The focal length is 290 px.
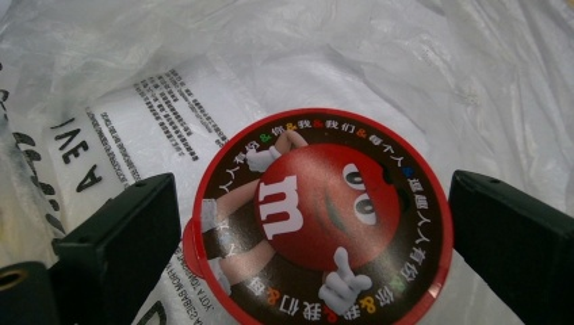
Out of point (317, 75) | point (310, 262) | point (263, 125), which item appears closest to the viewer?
point (310, 262)

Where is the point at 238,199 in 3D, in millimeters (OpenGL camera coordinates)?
(-11, -9, -72)

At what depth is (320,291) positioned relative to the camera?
6.1 cm

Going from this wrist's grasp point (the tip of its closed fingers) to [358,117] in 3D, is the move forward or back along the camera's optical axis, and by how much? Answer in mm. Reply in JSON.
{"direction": "back", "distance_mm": 25}

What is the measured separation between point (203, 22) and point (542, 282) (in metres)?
0.19

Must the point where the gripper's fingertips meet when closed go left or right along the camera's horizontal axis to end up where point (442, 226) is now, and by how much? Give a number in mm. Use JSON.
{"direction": "right", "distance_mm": 28}

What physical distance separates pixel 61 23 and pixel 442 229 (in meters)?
0.22

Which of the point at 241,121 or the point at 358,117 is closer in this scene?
the point at 358,117

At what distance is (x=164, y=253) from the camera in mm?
78

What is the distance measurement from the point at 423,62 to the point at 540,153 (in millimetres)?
86

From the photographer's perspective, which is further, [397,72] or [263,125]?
[397,72]

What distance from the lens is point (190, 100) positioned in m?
0.19

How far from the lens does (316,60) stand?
20.0 centimetres

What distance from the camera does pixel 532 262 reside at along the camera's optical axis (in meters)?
0.06

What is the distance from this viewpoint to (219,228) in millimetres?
69

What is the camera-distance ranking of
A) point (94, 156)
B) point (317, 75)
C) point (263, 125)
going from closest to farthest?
point (263, 125)
point (94, 156)
point (317, 75)

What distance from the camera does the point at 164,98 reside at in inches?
7.49

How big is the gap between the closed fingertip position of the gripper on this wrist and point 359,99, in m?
0.10

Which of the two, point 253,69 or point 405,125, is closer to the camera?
point 405,125

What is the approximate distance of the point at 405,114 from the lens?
0.579ft

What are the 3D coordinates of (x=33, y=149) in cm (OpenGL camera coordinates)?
(-14.4, 0.8, -16.6)

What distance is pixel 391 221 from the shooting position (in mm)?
70

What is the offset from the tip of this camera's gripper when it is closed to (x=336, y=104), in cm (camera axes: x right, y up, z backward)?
(2.3, 4.5, -7.2)

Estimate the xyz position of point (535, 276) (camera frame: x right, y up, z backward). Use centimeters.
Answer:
(5.2, -2.4, -6.1)

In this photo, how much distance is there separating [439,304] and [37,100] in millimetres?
225

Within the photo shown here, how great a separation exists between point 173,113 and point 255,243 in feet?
0.47

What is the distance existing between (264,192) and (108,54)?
0.16 meters
